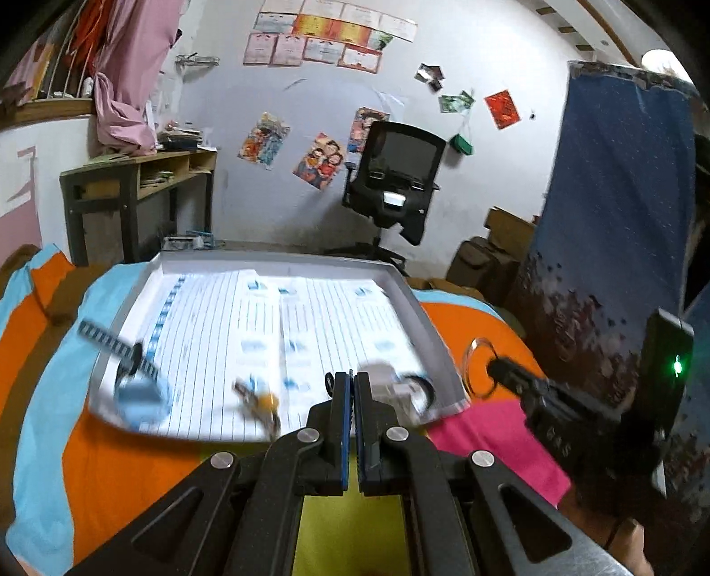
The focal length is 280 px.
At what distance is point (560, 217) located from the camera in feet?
2.873

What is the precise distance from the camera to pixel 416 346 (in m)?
0.315

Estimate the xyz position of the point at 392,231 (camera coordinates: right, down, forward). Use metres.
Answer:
(0.305, -0.463, 2.214)

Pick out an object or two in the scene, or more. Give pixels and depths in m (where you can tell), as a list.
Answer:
- tray [424,331]: 0.314 m
- chair [394,181]: 1.478 m
- blanket [62,446]
- desk [138,190]: 0.702 m

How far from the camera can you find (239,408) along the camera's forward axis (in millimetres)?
203

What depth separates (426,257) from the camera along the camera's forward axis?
2.398m

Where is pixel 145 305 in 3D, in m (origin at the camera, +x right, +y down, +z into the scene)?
(-0.244, 0.016, 0.254)

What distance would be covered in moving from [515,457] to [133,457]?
1.345 ft

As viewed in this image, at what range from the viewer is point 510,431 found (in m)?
0.270

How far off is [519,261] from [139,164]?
1664mm

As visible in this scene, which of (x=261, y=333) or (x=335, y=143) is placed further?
(x=335, y=143)

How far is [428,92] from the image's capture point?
5.518 ft

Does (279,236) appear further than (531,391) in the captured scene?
Yes

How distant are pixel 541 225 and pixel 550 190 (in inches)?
6.75

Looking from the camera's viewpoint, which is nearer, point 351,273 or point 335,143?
point 351,273

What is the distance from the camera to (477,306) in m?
0.488

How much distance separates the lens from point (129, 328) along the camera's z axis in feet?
0.714

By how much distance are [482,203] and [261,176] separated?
186.6 centimetres
